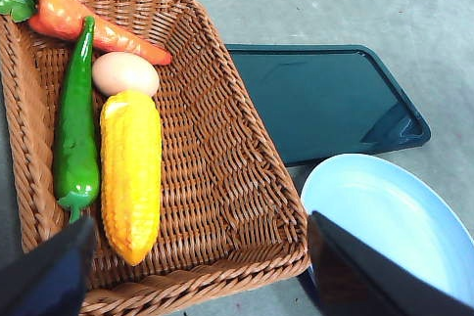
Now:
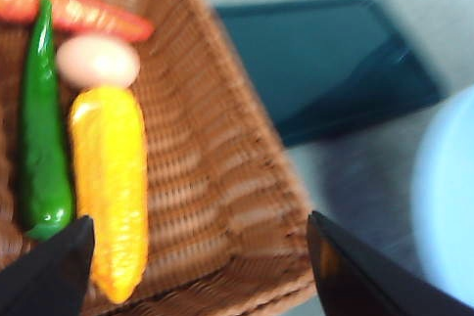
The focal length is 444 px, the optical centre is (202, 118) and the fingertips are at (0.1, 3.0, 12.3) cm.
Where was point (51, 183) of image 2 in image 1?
[83, 163]
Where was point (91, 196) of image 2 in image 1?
[115, 173]
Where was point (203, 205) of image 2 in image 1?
[206, 204]
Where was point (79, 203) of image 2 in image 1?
[105, 179]
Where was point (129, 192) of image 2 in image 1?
[147, 172]
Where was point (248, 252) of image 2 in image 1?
[244, 245]
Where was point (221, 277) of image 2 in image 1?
[220, 262]
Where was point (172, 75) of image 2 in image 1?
[187, 94]
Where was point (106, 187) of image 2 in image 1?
[128, 166]
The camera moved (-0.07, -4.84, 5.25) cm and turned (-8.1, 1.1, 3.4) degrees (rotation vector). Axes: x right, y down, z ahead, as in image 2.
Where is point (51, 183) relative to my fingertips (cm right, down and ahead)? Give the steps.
Same point in image 1: (83, 163)
Lens distortion: small
With the camera's turn undone = (83, 163) rotated by (8.1, -1.1, -3.4) degrees = (76, 107)
Parallax in y = 107 - 183 = -76 px
Pixels from centre = 107 - 118 = -11 px
Depth = (focal length * move down - pixels from centre * move ahead) / parallax = (444 * (-4.84) - (-11) * 5.25) / (-76) = (-2148.96 - (-57.75)) / (-76) = -2091.21 / (-76) = 27.5 cm
Right of the camera = (x - centre x) * depth / focal length = (51 - 202) * 27.5 / 444 = -9.4 cm
Down from the camera = (y - centre y) * depth / focal length = (183 - 118) * 27.5 / 444 = 4.0 cm
Offset = (right, down, depth) - fingertips = (-9.4, 4.0, 27.5) - (0.1, 3.0, 12.3) = (-9.5, 1.0, 15.2) cm
Would closing now pinch that exact spot? no
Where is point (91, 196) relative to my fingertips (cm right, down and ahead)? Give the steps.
Same point in image 1: (115, 173)
Lens distortion: small
With the camera's turn undone = (115, 173) rotated by (8.1, -1.1, -3.4) degrees = (108, 115)
Parallax in y = 115 - 196 = -81 px
Pixels from centre = 115 - 118 = -3 px
Depth = (focal length * move down - pixels from centre * move ahead) / parallax = (444 * (-4.84) - (-3) * 5.25) / (-81) = (-2148.96 - (-15.75)) / (-81) = -2133.21 / (-81) = 26.3 cm
Right of the camera = (x - centre x) * depth / focal length = (91 - 202) * 26.3 / 444 = -6.6 cm
Down from the camera = (y - centre y) * depth / focal length = (196 - 118) * 26.3 / 444 = 4.6 cm
Offset = (right, down, depth) - fingertips = (-6.6, 4.6, 26.3) - (0.1, 3.0, 12.3) = (-6.7, 1.6, 14.0) cm
Would closing now pinch that exact spot? no
